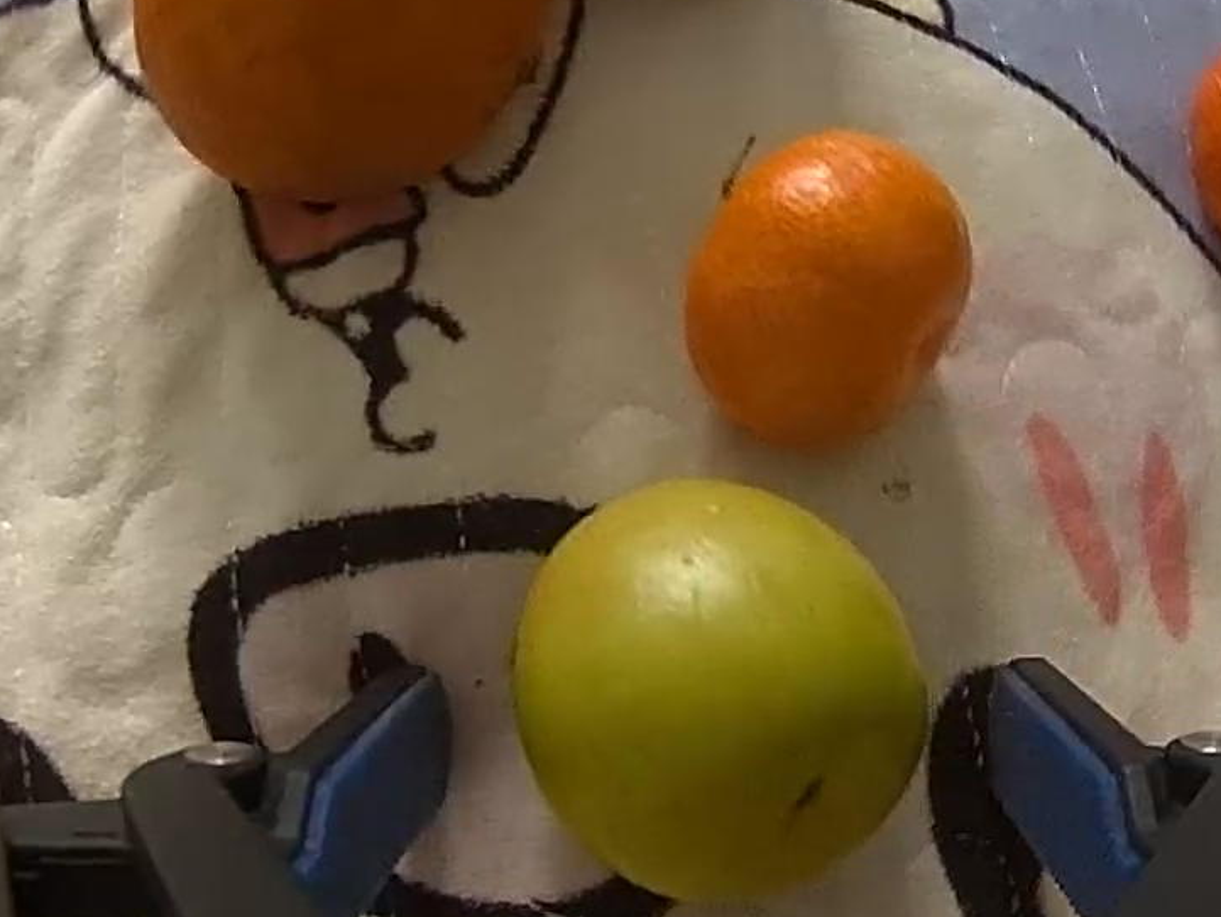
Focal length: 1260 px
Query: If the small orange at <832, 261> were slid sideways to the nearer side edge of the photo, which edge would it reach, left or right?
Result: right
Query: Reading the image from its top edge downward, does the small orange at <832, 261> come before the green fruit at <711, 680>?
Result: yes
